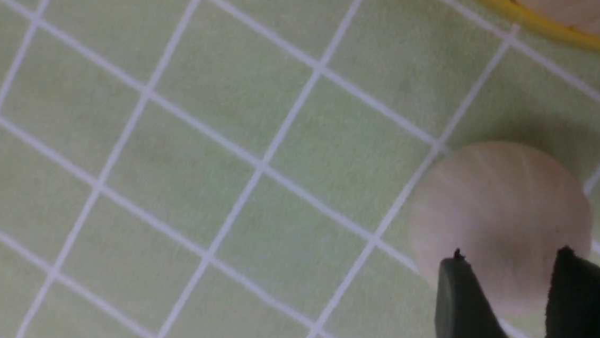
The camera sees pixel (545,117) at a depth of one hundred fifty-six millimetres.
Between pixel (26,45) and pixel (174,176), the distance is seventy-seven millimetres.
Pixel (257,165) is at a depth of one hundred seventy-eight millimetres.
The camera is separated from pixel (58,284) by one hundred ninety-nine millimetres.
